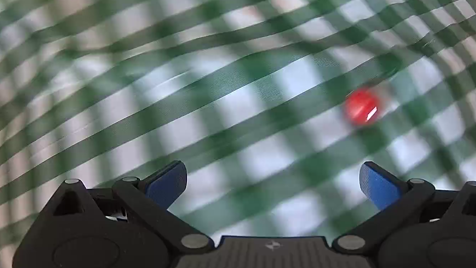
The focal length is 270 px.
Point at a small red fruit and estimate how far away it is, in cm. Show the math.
Pixel: (362, 107)
Endpoints: (349, 119), (376, 93)
Apparent size = √((376 - 349)² + (119 - 93)²) = 37 px
Physical size ≈ 3.4 cm
Depth = focal length × physical size / apparent size = 270 × 3.4 / 37 = 24.8 cm
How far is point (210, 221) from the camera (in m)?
0.199
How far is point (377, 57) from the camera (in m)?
0.250
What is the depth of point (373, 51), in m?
0.256
